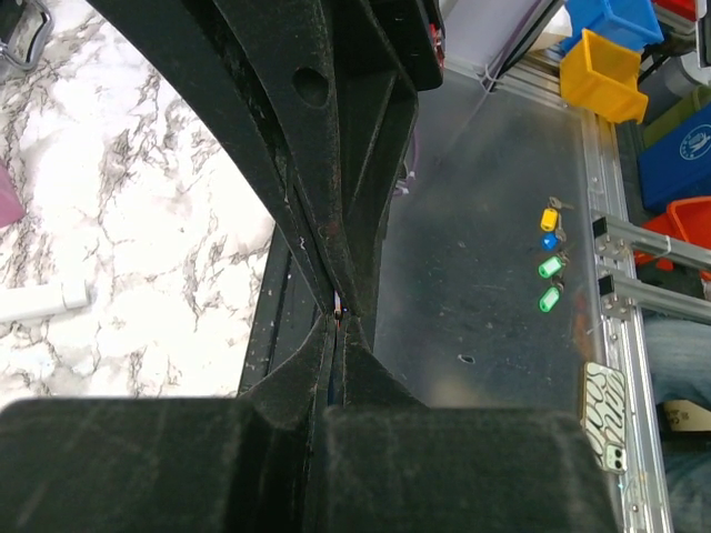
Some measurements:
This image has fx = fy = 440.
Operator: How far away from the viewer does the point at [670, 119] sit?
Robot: ~223.8cm
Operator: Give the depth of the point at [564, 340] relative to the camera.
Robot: ~66.0cm
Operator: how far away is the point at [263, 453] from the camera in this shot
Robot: ~4.6cm
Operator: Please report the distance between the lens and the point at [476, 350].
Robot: ~60.2cm
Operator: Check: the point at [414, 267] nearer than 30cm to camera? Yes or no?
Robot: no
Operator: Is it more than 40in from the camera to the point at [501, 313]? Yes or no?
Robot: no
